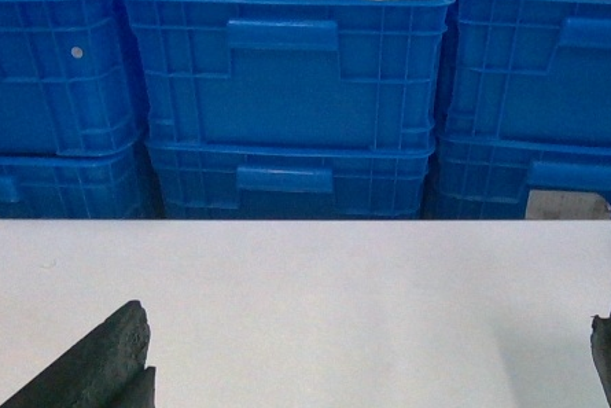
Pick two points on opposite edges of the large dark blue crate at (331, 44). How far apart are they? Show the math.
Physical size ≈ 29.1 cm
Edges: (139, 41), (439, 47)
Size in pixels = √((439 − 139)² + (47 − 41)²) = 300 px
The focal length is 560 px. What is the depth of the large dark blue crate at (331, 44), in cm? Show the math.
Depth = focal length × physical size / size in pixels = 560 × 29.1 / 300 = 54.3 cm
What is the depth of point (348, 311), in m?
0.461
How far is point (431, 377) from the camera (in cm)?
40.1
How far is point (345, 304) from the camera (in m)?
0.469
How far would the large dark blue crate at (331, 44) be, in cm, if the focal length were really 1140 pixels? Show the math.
Depth = focal length × physical size / size in pixels = 1140 × 29.1 / 300 = 110.6 cm
